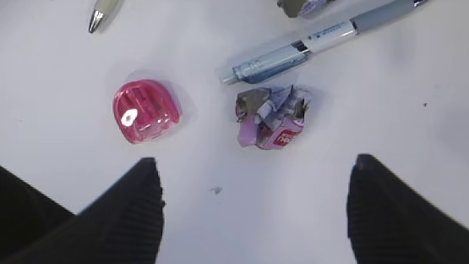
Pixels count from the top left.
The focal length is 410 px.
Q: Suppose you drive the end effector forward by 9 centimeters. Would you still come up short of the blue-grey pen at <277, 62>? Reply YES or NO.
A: YES.
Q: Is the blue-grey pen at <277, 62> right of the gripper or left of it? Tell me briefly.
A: Going by the photo, right.
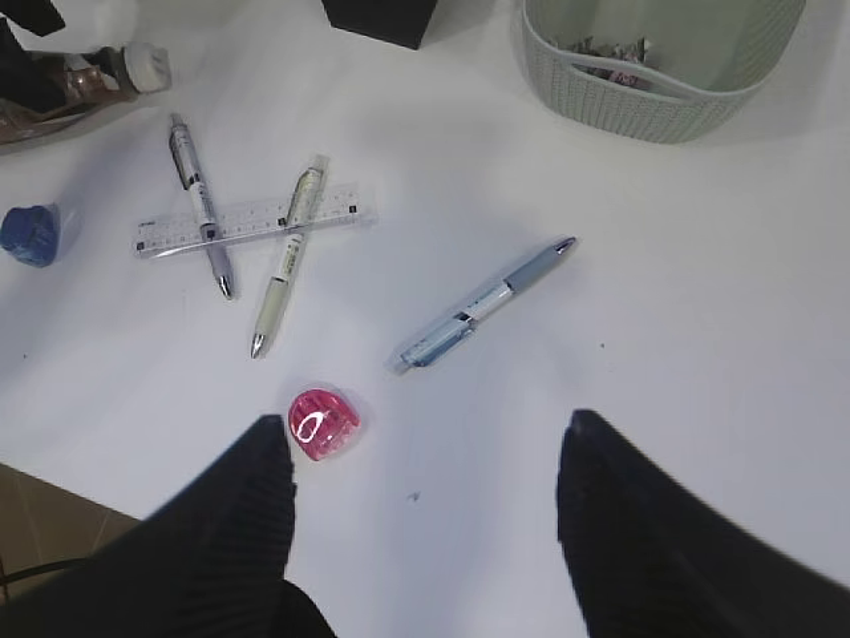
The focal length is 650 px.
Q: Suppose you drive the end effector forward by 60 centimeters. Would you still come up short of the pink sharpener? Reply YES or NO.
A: NO.
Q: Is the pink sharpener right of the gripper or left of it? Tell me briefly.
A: Going by the photo, left.
